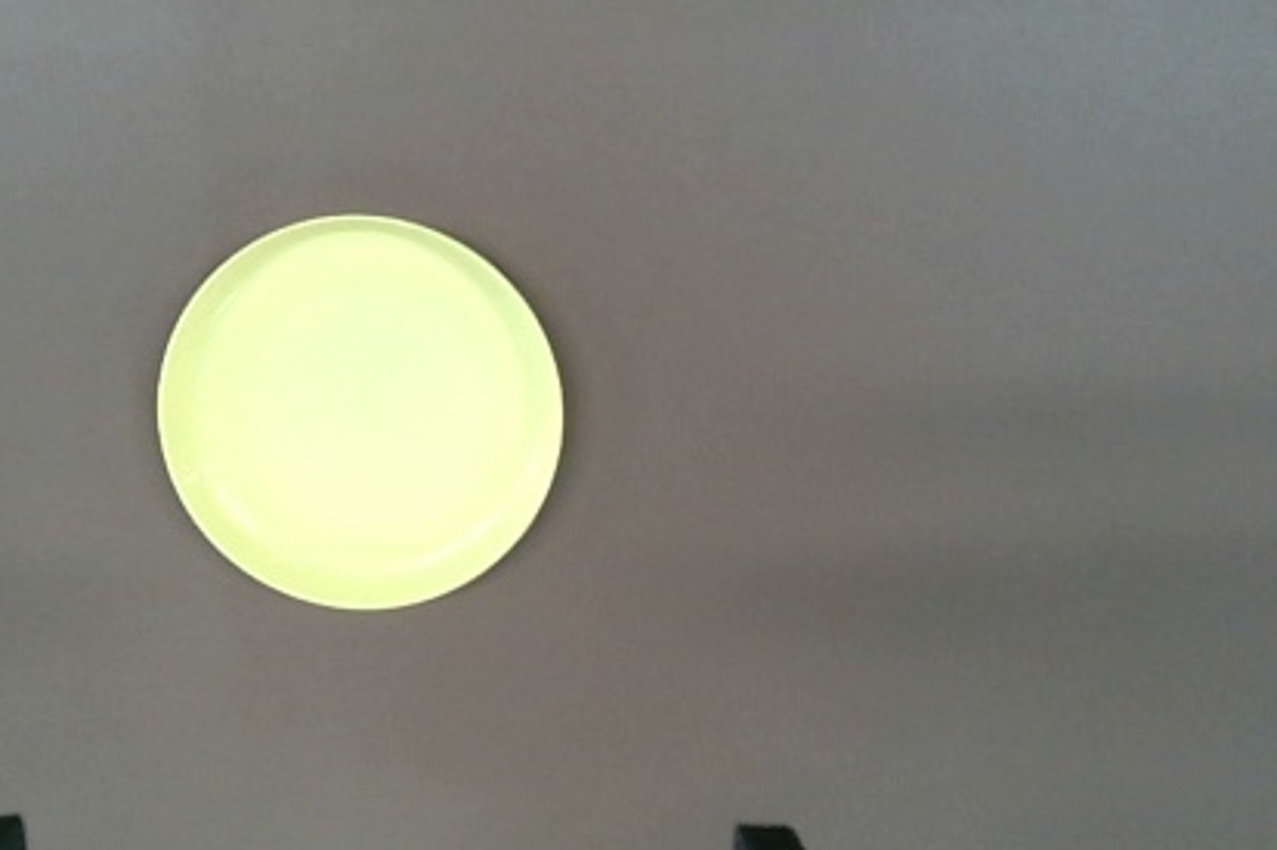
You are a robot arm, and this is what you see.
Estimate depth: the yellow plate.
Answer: 562 millimeters.
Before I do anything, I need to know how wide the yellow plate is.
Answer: 188 millimeters.
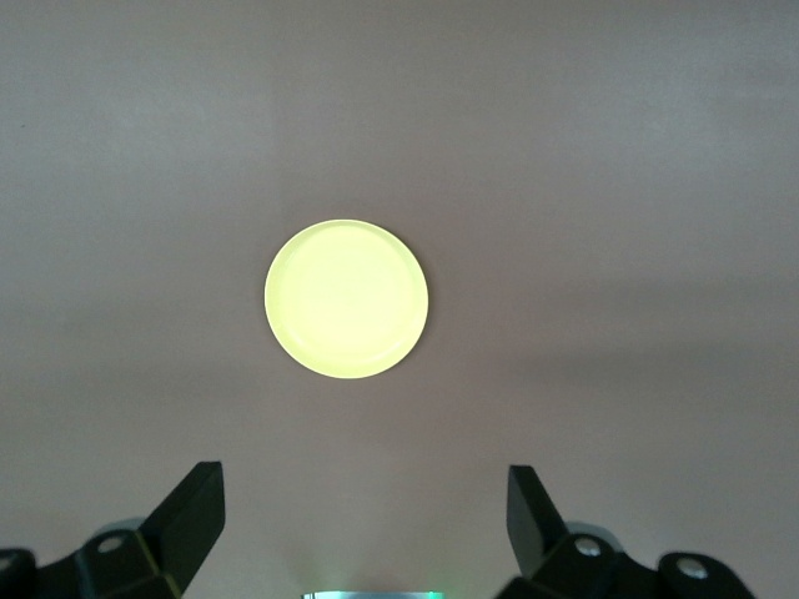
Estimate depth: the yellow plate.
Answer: 562 millimeters.
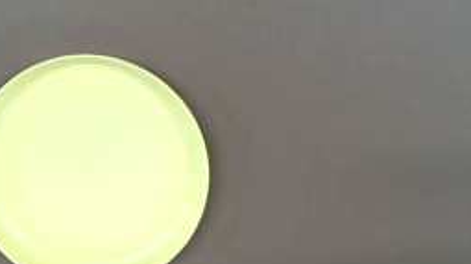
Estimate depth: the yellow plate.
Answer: 562 millimeters.
